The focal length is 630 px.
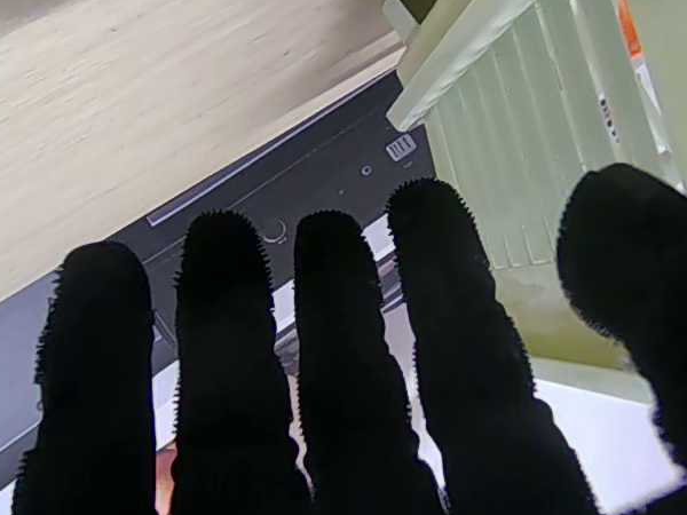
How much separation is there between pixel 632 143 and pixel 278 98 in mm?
270

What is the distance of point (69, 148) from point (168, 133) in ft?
0.252

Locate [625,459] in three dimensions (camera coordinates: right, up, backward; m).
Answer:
(0.262, -0.187, -0.585)

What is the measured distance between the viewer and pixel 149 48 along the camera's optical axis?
9.30 inches

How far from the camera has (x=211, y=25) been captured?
249 mm

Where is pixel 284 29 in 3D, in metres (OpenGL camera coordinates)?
(-0.029, 0.113, -0.305)

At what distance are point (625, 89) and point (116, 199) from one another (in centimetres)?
32.1

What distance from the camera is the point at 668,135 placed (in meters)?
0.183

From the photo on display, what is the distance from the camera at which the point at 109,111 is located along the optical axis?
26.6cm

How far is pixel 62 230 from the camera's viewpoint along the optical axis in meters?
0.394

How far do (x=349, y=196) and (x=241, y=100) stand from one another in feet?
0.617

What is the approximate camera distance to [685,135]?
0.177 meters

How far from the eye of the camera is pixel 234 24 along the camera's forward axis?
0.263 metres

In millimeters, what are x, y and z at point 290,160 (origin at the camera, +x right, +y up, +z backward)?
(-45, 83, -533)

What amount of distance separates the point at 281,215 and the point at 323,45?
7.23 inches

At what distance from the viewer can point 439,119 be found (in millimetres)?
354

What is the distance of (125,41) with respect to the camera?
21.9cm
